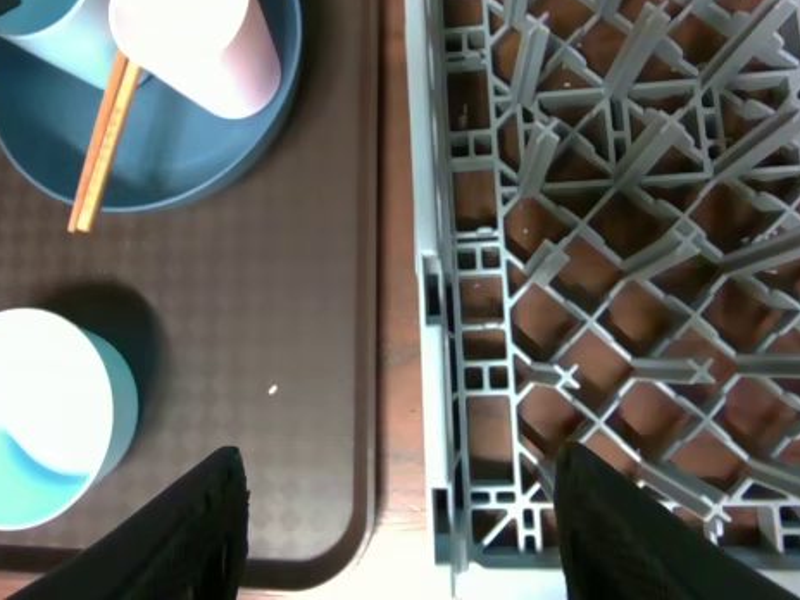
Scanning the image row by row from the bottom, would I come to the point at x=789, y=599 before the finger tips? Yes.
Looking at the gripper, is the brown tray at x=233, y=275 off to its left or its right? Left.
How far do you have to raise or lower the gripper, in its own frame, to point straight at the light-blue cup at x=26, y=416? Down by 15.0 cm.
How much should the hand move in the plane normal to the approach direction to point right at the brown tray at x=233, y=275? Left by 9.8 cm and down by 6.7 cm.
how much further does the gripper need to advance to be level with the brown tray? Roughly 24.9 cm.
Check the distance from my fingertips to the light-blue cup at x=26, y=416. Roughly 34.8 cm.
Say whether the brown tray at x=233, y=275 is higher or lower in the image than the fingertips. Higher.
